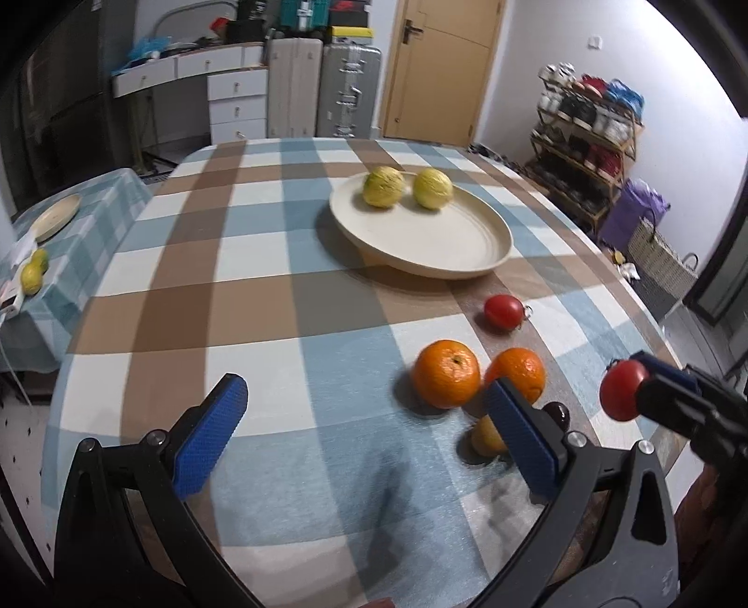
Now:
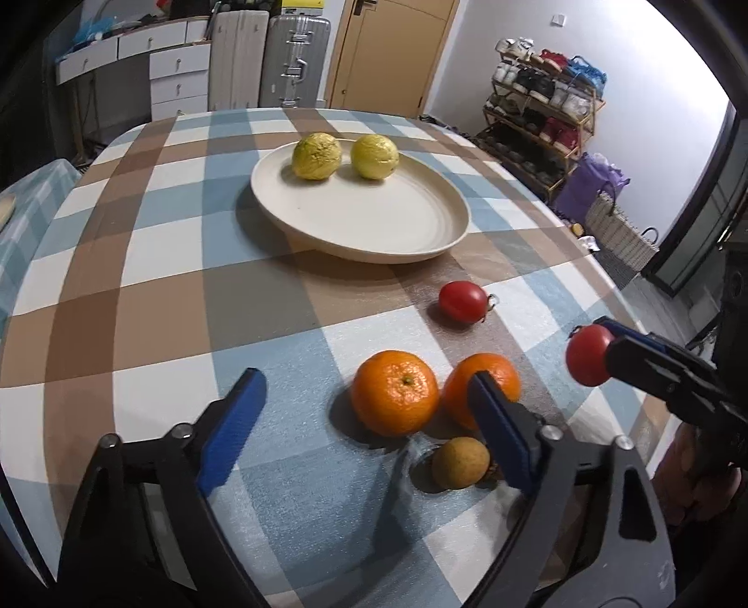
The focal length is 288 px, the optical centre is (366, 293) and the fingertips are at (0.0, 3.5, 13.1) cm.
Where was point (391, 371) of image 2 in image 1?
[445, 352]
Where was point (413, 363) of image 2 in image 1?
[462, 348]
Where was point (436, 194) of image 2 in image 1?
[484, 222]
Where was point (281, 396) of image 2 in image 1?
[355, 373]
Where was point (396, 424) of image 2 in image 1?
[447, 394]
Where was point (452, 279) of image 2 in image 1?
[495, 293]
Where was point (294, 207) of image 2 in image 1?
[365, 230]
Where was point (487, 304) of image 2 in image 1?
[523, 314]
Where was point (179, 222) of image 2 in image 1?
[265, 234]
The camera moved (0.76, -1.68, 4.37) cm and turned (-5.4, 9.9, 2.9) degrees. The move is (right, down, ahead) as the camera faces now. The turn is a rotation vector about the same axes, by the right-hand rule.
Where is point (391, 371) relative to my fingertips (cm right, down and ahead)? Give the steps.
Same point in image 1: (445, 352)
Lens distortion: small
Corrected for the turn = (445, 352) rotated by (5.4, -9.9, -2.9) degrees = (395, 320)
Parallax in y = 320 - 371 = -51 px
Pixels from centre = 320 - 293 = 27 px
Depth = (focal length * move down - pixels from centre * move ahead) / parallax = (288 * (-1.68) - 27 * 4.37) / (-51) = (-483.84 - 117.99) / (-51) = -601.83 / (-51) = 11.8 cm
Right of the camera = (x - centre x) * depth / focal length = (391 - 366) * 11.8 / 288 = 1.0 cm
Down from the camera = (y - centre y) * depth / focal length = (371 - 293) * 11.8 / 288 = 3.2 cm
Offset = (right, down, depth) - fingertips = (1.0, 3.2, 11.8) - (0.0, 3.5, 13.1) = (1.0, -0.3, -1.3) cm
Between the fingers? yes
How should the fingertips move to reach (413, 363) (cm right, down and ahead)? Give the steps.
Same point in image 1: (462, 348)
Lens distortion: small
Corrected for the turn = (462, 348) rotated by (5.4, -9.9, -2.9) degrees = (410, 315)
Parallax in y = 315 - 363 = -48 px
Pixels from centre = 315 - 293 = 22 px
Depth = (focal length * move down - pixels from centre * move ahead) / parallax = (288 * (-1.68) - 22 * 4.37) / (-48) = (-483.84 - 96.14) / (-48) = -579.98 / (-48) = 12.1 cm
Right of the camera = (x - centre x) * depth / focal length = (413 - 366) * 12.1 / 288 = 2.0 cm
Down from the camera = (y - centre y) * depth / focal length = (363 - 293) * 12.1 / 288 = 2.9 cm
Offset = (right, down, depth) - fingertips = (2.0, 2.9, 12.1) - (0.0, 3.5, 13.1) = (2.0, -0.6, -1.0) cm
Between the fingers? maybe
